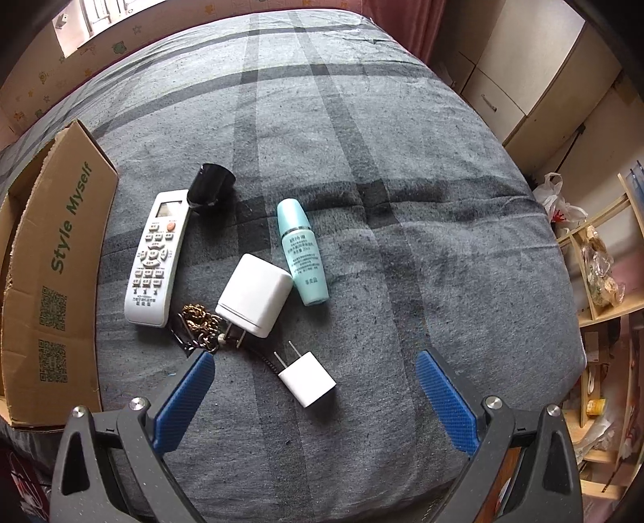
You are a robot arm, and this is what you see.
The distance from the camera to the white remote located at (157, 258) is 18 cm.
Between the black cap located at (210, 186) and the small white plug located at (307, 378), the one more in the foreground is the small white plug.
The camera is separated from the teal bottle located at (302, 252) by 18 cm.
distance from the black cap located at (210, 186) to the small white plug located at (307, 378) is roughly 17 cm
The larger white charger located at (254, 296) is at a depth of 17 cm.
